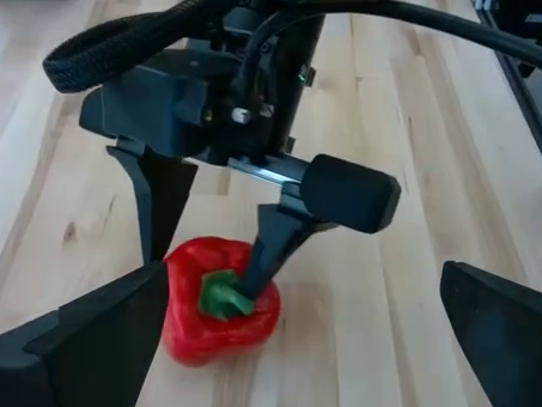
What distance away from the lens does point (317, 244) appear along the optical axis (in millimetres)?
328

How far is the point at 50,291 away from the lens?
0.957ft

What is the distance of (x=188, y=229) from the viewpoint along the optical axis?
12.91 inches

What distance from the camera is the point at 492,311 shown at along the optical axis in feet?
0.276

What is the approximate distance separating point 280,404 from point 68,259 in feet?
0.645

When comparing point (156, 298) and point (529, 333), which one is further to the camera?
point (156, 298)

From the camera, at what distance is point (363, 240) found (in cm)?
33.4

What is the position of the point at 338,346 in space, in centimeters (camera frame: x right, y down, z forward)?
(5.0, 10.6, 28.4)

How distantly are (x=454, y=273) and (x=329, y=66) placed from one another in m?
0.396

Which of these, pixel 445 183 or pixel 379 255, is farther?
pixel 445 183

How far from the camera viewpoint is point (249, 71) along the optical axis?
0.168 meters

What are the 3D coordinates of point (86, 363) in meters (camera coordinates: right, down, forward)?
(-0.032, 0.028, 0.067)

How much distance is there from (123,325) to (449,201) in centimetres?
34.4

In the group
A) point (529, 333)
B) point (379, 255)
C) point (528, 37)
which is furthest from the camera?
point (528, 37)

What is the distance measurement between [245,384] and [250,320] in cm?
6.5

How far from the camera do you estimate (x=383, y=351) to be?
284 mm

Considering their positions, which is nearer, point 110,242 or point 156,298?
point 156,298

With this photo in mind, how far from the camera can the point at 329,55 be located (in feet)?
1.523

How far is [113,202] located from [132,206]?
1.7cm

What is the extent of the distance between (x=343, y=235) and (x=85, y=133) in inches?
10.41

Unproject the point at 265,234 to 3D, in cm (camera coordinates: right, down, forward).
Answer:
(-0.3, 1.6, 20.4)

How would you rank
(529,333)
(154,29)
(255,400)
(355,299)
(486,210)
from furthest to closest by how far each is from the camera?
1. (486,210)
2. (355,299)
3. (255,400)
4. (154,29)
5. (529,333)

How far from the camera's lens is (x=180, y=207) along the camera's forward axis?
0.265m
